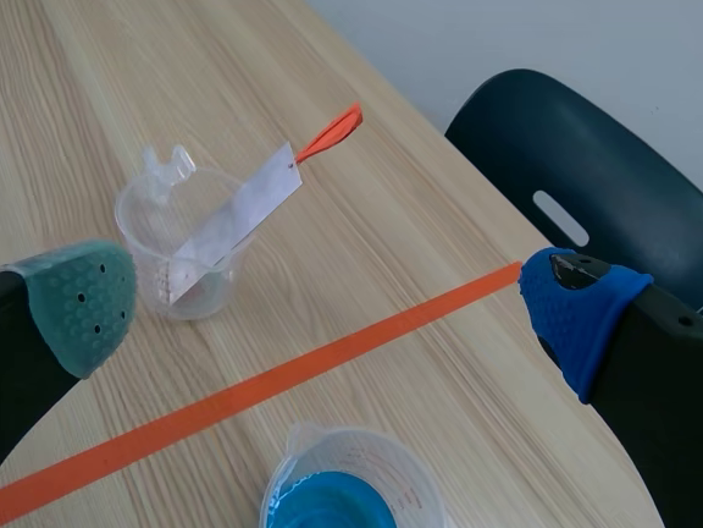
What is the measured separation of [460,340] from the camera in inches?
16.89

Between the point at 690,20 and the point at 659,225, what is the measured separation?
0.485 metres

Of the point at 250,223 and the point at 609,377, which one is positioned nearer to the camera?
the point at 609,377

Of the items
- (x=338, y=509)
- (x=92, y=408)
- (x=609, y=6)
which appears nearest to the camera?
(x=338, y=509)

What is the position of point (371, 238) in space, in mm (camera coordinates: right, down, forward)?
(21, -25, 482)

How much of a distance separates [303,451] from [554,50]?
0.982 metres

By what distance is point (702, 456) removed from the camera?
0.069m

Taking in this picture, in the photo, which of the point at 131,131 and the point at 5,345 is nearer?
the point at 5,345

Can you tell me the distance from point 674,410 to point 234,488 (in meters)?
0.292

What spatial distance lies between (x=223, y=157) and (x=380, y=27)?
774mm

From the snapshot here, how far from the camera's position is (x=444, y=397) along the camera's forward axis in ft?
1.273

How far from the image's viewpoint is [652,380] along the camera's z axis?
0.254 ft

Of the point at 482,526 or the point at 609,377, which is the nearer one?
the point at 609,377

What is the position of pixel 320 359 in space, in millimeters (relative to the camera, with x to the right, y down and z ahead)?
(-24, 76, 382)

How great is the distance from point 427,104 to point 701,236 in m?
0.753

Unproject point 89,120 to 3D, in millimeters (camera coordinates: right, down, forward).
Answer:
(-263, -145, 485)

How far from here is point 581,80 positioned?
0.950 metres

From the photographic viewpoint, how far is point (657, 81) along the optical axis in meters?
0.874

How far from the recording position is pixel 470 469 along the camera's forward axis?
0.354 m

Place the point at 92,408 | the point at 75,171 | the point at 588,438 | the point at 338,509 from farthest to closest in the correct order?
the point at 75,171 → the point at 588,438 → the point at 92,408 → the point at 338,509

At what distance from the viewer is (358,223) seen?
1.612 feet

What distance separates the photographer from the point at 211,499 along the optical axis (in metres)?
0.302

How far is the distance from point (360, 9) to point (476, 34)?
11.09 inches
